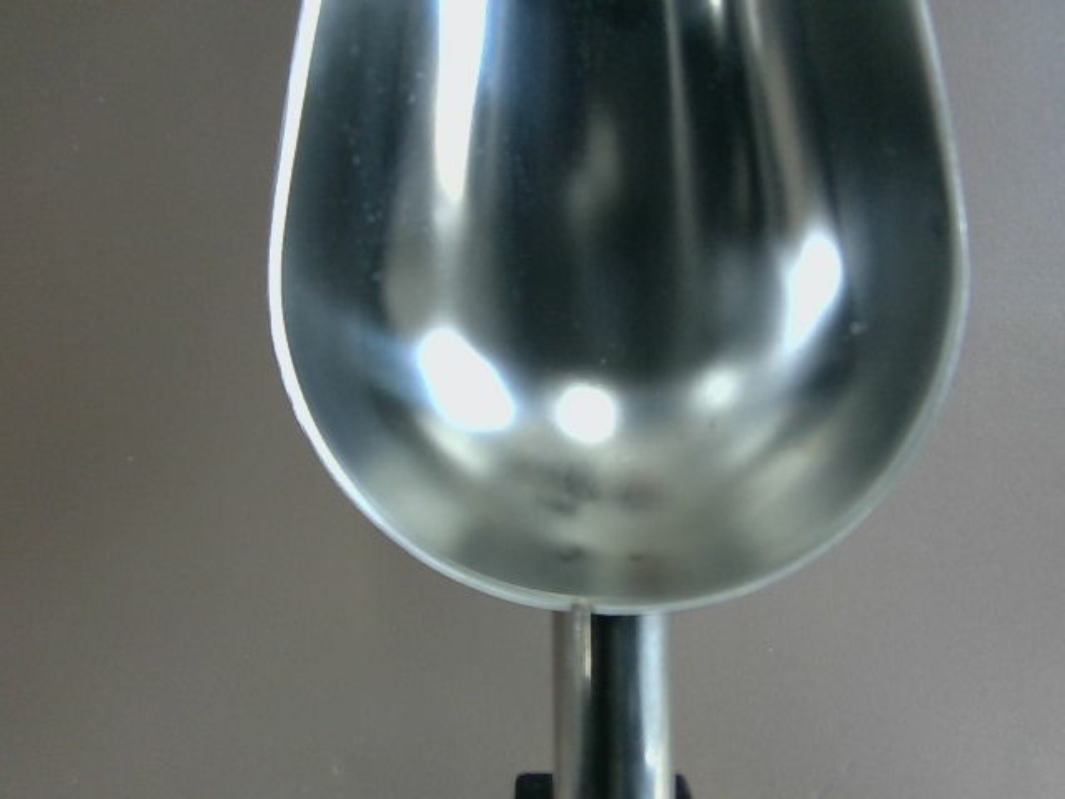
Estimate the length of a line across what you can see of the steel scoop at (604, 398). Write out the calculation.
True size ≈ 14.7 cm
Endpoints: (292, 398), (941, 398)
Apparent size = 941 − 292 = 649 px
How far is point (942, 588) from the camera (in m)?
0.296
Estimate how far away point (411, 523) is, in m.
0.144
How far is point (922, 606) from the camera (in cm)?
29.7
